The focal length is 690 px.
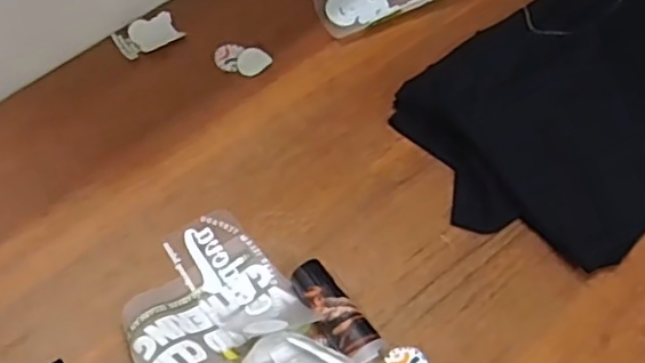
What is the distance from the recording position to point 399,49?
113.9 centimetres

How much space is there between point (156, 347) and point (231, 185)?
278mm

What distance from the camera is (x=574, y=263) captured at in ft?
3.082

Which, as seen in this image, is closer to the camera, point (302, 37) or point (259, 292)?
point (259, 292)

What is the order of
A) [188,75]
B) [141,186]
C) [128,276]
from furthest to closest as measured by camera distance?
[188,75] → [141,186] → [128,276]

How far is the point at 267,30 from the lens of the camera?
114.8cm

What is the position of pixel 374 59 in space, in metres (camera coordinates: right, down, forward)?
(0.078, -0.188, 1.124)

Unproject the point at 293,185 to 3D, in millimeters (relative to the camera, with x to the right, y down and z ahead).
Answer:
(-43, 8, 961)

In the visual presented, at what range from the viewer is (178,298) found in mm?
838

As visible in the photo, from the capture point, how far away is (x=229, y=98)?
1.051 m

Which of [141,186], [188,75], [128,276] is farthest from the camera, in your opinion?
[188,75]

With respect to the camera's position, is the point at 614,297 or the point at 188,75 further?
the point at 188,75

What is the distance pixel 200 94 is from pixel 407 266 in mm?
412

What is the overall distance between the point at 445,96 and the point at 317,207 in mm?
241

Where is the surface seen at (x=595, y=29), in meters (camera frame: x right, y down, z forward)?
(0.434, -0.240, 1.186)

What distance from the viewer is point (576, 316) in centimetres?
90.0

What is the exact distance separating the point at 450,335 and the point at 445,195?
0.701ft

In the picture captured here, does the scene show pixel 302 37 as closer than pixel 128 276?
No

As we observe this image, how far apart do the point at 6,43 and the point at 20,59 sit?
32 millimetres

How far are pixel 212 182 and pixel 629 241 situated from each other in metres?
0.575

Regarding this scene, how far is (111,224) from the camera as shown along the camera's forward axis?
2.946 feet

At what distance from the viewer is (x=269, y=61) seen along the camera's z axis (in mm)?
1101

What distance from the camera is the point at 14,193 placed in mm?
915
